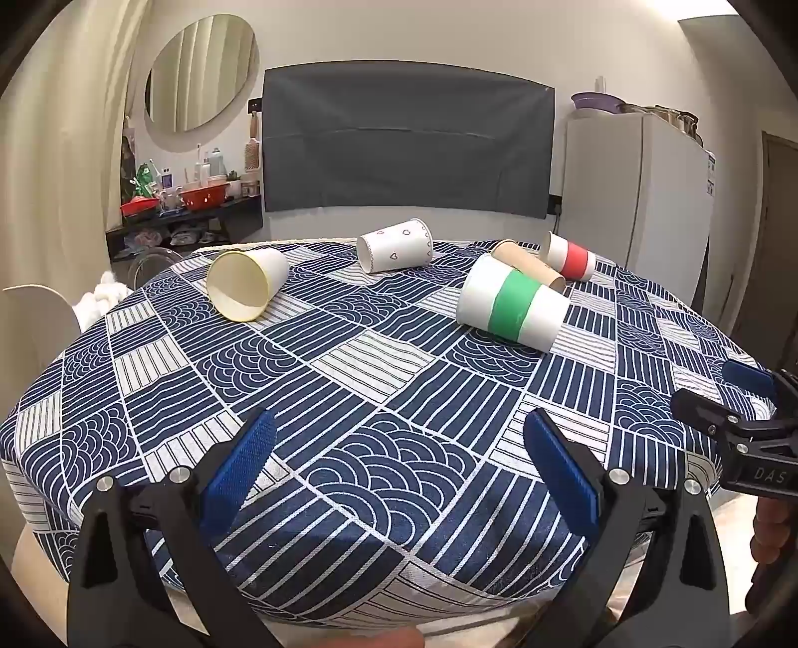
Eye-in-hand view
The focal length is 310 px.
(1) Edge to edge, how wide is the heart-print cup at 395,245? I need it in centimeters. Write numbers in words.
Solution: Six centimetres.
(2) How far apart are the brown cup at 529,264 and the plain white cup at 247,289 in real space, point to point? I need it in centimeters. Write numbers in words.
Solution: Thirty-one centimetres.
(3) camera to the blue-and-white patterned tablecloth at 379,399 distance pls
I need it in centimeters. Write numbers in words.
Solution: Twenty centimetres.
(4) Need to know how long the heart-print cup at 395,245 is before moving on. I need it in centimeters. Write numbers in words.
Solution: Eleven centimetres.
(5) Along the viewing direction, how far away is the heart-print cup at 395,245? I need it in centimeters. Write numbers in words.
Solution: Forty centimetres.
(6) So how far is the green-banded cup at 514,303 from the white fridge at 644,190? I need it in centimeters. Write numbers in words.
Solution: Eighty-five centimetres.
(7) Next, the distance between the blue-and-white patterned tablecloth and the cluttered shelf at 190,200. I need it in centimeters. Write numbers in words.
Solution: Ninety-five centimetres.
